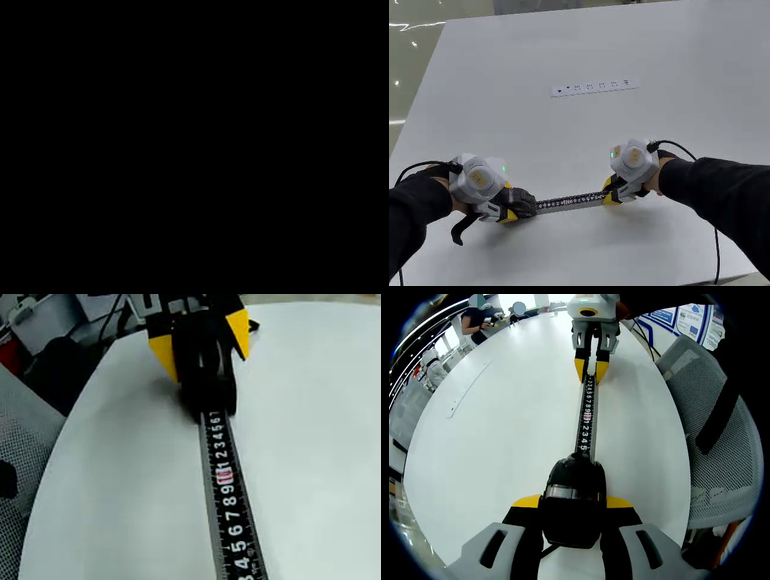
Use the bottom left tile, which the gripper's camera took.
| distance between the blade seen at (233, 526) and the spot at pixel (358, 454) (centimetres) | 10.9 |
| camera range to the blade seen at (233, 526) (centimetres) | 13.8 |
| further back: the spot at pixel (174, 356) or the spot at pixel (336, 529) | spot at pixel (174, 356) |
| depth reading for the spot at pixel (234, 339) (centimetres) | 22.4 |
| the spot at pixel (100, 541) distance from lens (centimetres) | 17.3 |
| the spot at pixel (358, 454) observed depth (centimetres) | 16.0 |
